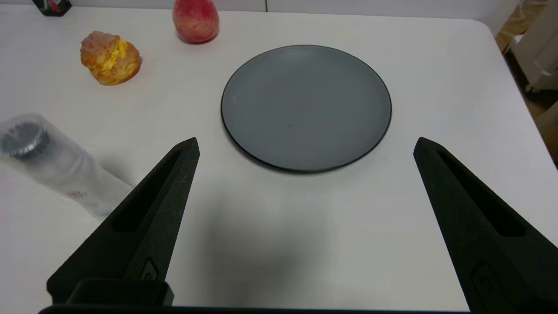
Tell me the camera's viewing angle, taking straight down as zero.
Around 34 deg.

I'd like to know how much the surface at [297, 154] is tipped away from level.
Around 8 deg.

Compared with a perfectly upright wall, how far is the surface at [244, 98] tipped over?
Around 72 deg.

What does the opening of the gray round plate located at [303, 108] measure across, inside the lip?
Around 0.21 m.

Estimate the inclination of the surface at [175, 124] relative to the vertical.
Around 90 deg.

